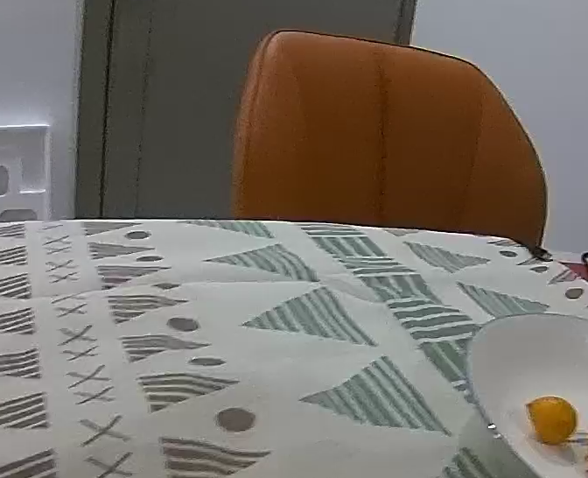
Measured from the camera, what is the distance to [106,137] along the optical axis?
65.59 inches

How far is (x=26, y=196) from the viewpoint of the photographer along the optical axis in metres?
1.613

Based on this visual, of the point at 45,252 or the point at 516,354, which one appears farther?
the point at 45,252

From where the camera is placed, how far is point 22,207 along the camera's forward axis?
161.5cm

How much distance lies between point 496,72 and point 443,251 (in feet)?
3.469

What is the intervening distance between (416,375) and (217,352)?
4.54 inches

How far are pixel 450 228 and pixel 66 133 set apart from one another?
43.51 inches

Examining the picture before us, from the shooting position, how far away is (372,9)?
69.67 inches

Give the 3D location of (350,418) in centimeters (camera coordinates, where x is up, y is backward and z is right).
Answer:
(-8.9, -31.6, 2.9)

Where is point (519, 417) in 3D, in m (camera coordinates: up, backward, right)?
(-0.092, -0.332, 0.125)

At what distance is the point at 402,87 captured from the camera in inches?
34.86

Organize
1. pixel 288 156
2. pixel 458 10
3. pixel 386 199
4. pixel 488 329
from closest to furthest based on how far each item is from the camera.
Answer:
pixel 488 329, pixel 288 156, pixel 386 199, pixel 458 10

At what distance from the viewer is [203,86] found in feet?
5.586

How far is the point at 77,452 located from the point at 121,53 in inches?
59.22

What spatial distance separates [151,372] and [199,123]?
1.476 meters

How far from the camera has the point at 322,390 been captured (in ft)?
1.103

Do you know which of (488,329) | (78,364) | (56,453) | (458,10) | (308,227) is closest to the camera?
(56,453)

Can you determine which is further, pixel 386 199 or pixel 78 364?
pixel 386 199

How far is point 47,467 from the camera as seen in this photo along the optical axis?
244mm

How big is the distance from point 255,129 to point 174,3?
3.384ft

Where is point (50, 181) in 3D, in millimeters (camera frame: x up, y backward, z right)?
(168, -1645, -638)

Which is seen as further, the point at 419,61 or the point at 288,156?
the point at 419,61

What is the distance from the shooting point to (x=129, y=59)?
161.3 cm
